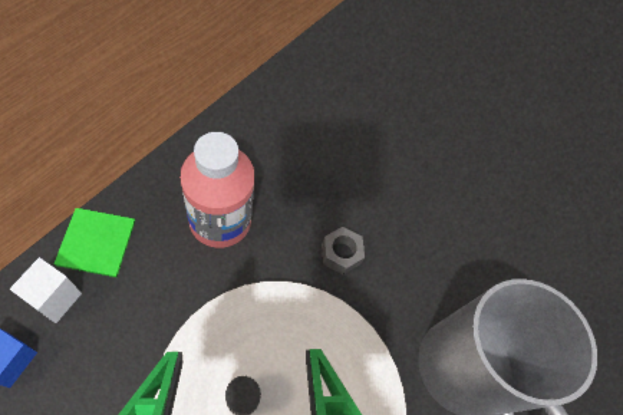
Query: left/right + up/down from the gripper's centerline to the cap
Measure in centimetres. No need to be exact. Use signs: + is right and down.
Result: [-1, 16]
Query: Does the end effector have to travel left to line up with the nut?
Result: no
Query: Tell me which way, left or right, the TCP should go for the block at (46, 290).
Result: left
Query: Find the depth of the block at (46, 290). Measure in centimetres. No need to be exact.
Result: 37
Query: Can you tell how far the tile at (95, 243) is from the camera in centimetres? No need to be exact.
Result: 43
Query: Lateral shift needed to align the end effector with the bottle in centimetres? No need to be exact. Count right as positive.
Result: -3
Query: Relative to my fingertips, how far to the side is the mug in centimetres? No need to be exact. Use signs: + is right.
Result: 20
